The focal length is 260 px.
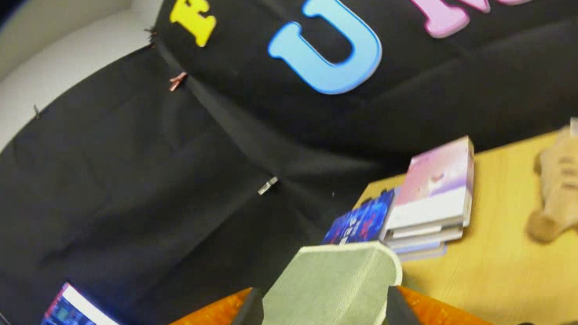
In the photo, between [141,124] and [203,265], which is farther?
[141,124]

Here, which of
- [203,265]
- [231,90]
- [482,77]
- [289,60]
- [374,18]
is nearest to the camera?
[482,77]

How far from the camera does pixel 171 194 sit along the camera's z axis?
3.272 ft

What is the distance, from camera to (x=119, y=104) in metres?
1.091

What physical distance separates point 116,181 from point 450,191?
3.847 feet

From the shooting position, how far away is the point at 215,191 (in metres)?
1.067

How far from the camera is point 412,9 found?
44.9cm

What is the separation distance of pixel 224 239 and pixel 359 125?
71.6cm

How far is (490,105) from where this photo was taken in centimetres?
47.3

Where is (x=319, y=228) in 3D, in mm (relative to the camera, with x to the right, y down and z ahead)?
(130, 337, 1103)

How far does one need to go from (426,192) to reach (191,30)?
3.939 ft

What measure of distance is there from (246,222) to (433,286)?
827 millimetres

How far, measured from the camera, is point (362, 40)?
590 mm

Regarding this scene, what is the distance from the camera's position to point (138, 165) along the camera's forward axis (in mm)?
1004

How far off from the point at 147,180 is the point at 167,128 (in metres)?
0.301

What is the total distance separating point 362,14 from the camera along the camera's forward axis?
1.767ft

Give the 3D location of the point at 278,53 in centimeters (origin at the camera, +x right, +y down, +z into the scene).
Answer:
(-4.7, -41.6, 79.1)

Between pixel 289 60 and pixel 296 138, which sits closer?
pixel 289 60

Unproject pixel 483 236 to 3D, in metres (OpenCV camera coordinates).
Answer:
(0.335, 0.142, 0.337)

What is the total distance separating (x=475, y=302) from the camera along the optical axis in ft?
0.796

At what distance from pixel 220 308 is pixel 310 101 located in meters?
0.813

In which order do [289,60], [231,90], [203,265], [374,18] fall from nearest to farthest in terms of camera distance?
[374,18]
[289,60]
[203,265]
[231,90]

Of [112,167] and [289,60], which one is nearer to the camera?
[289,60]
